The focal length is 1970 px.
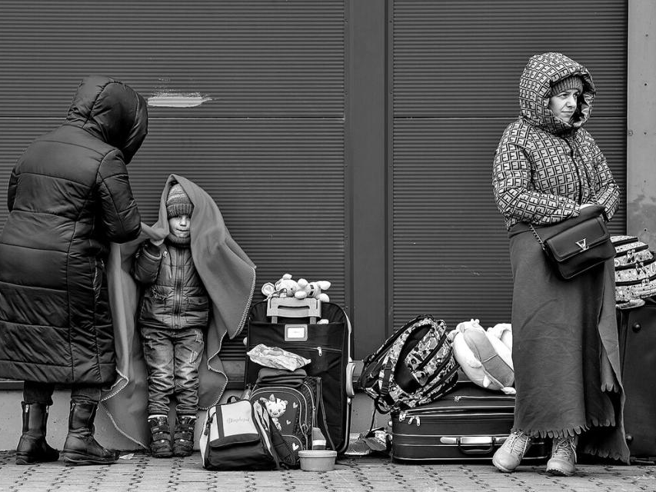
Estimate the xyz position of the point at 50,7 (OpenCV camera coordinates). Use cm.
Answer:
(-168, -144, 1190)

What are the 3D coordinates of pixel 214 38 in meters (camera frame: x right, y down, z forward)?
(-0.69, -1.26, 11.96)

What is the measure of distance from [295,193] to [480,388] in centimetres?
190

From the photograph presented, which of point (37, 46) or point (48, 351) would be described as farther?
point (37, 46)

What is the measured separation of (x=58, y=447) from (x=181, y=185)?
1666mm

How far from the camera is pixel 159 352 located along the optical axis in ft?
36.8

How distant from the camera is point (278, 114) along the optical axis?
12.0m

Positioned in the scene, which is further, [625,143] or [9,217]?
[625,143]

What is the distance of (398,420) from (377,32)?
8.73ft

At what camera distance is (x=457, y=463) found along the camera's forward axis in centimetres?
1042

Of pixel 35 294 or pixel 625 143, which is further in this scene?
pixel 625 143

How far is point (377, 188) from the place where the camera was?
39.1 ft

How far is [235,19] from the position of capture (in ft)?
39.4

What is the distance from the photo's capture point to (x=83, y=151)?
9.99 m

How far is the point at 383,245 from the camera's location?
470 inches

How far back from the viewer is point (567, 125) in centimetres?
992

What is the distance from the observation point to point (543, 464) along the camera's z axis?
408 inches

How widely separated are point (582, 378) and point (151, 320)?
2713 mm

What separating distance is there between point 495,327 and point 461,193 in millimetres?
1120

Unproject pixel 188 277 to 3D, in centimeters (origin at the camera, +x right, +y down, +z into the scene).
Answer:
(-80, 18, 1128)

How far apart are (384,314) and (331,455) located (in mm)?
2073
